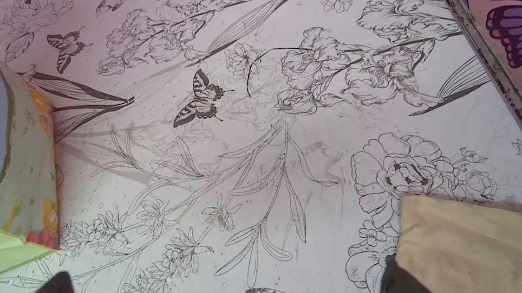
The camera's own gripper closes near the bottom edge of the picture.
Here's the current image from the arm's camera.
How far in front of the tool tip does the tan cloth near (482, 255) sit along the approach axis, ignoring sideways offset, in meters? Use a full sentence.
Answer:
The gripper's remaining advance to be level with the tan cloth near (482, 255) is 0.139 meters.
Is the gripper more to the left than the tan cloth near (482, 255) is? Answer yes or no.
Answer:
Yes
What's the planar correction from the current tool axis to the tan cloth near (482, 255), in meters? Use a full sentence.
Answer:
The alignment correction needed for the tan cloth near (482, 255) in the gripper frame is 0.229 meters right and 0.147 meters down.
